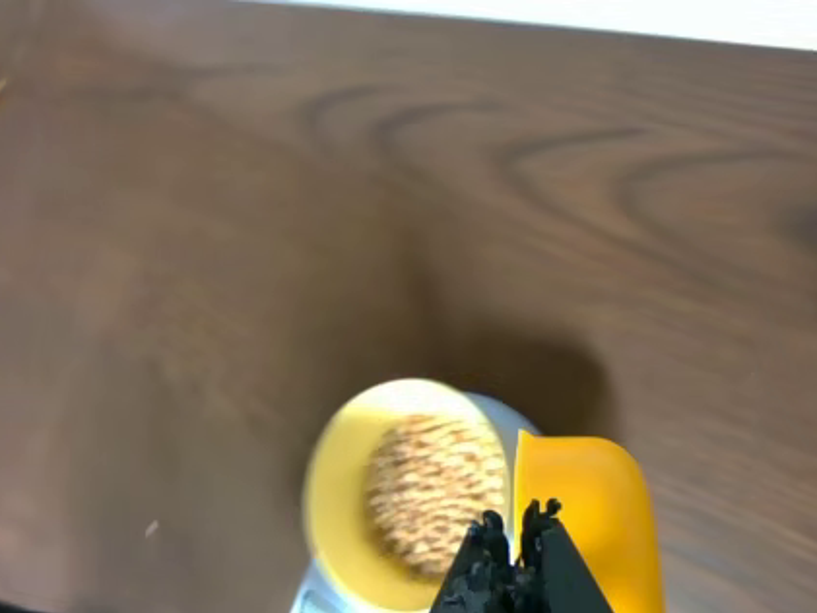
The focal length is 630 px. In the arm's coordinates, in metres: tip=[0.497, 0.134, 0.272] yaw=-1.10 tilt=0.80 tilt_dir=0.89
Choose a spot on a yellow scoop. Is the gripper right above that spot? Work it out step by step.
Yellow scoop: pixel (361, 573)
Going straight down, the gripper lands at: (698, 547)
Offset right in the image ≈ -0.175 m
Offset up in the image ≈ -0.015 m
Image right, in the arm's axes = (cos(yaw), sin(yaw)) = (cos(-1.10), sin(-1.10)) = (0.454, -0.891)
Image up, in the arm's axes = (-sin(yaw), cos(yaw)) = (0.891, 0.454)
Move = offset right × image right + offset up × image up = -0.175 × (0.454, -0.891) + (-0.015) × (0.891, 0.454) = (-0.093, 0.149) m
Target = tip + move = (0.497, 0.134) + (-0.093, 0.149) = (0.404, 0.283) m
Length of the move = √((-0.093)² + 0.149²) = 0.176 m
Lined up (within 0.02 m)? 0.176 ≥ 0.02, so no
